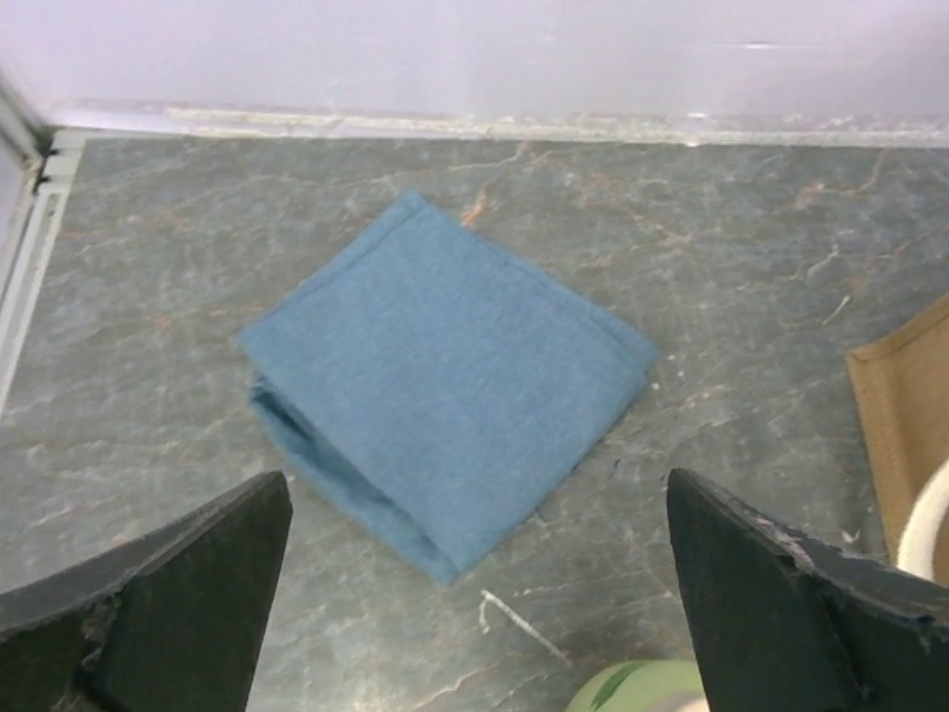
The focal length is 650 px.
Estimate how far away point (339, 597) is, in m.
0.41
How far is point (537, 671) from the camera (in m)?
0.40
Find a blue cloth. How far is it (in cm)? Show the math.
Pixel: (436, 384)
Endpoints: (326, 269), (557, 483)
Span in pixels = √((557 − 326)² + (483 − 269)²) = 315 px
Physical span ≈ 21.9 cm
Depth = focal length × physical span / span in pixels = 650 × 21.9 / 315 = 45.2 cm
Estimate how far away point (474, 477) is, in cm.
40.8
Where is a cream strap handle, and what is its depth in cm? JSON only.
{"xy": [921, 532], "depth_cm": 30.3}
